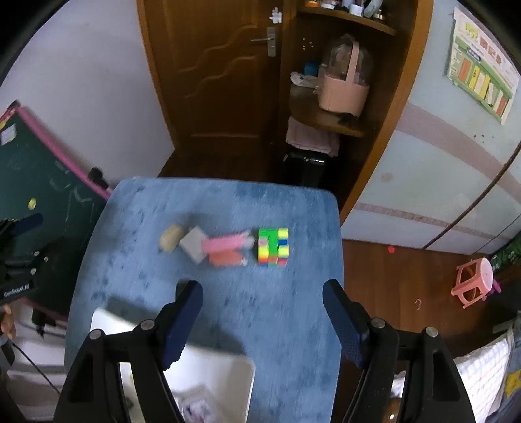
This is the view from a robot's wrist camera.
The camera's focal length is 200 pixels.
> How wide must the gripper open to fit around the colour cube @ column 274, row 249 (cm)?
Roughly 5.5 cm.
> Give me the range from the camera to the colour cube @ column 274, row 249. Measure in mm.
Around 357 mm.
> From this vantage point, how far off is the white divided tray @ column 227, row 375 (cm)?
The camera is 28.8 cm from the white divided tray @ column 227, row 375.
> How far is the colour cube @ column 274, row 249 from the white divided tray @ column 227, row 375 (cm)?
Best guess: 25.2 cm.
